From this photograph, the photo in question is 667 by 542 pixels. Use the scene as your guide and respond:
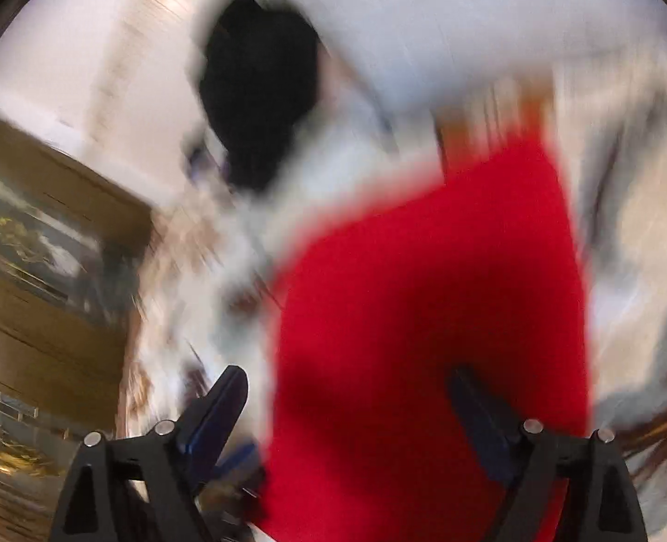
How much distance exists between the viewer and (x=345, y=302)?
171 mm

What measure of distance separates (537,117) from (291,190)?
0.309 metres

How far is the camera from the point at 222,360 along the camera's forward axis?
314 mm

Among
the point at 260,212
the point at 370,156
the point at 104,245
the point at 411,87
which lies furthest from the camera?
the point at 104,245

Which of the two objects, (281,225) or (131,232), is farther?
(131,232)

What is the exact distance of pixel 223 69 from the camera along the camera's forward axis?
0.413 meters

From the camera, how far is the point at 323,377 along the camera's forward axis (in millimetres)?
159

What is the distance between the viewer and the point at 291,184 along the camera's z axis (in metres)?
0.384

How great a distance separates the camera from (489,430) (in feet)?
0.223

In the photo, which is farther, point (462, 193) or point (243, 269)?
point (243, 269)

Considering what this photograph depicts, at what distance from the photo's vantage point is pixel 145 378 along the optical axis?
1.611ft

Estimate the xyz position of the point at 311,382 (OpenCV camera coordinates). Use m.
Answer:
(-0.014, 0.067, 0.163)

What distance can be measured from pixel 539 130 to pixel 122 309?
138.9 cm

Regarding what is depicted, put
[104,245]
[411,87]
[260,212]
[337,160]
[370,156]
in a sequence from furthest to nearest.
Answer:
[104,245]
[260,212]
[337,160]
[370,156]
[411,87]

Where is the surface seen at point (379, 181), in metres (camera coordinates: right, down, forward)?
(0.044, -0.088, 0.267)

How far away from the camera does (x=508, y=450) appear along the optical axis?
56mm

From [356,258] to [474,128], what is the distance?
0.541ft

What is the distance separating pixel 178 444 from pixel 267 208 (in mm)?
371

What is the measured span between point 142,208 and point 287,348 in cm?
128.1

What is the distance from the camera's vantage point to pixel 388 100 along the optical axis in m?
0.239

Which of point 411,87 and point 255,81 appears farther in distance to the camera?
point 255,81

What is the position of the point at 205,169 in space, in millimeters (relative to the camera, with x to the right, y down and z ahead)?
(-313, -250, 618)

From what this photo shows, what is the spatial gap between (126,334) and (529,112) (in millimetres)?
1406
